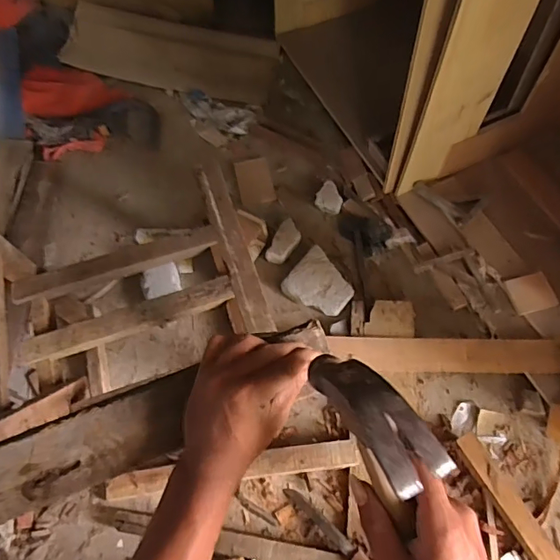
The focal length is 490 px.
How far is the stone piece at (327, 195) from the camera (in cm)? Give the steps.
Edge pixels: (328, 180), (329, 214)
Physical size ≈ 12.0 cm
Apparent size = √((329 - 328)² + (214 - 180)²) = 34 px
Depth = focal length · physical size / apparent size = 490 · 12.0 / 34 = 172.9 cm
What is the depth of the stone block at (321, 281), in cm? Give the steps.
Edge pixels: (295, 265), (344, 308)
Physical size ≈ 20.7 cm
Apparent size = √((344 - 295)² + (308 - 265)²) = 65 px
Depth = focal length · physical size / apparent size = 490 · 20.7 / 65 = 156.0 cm
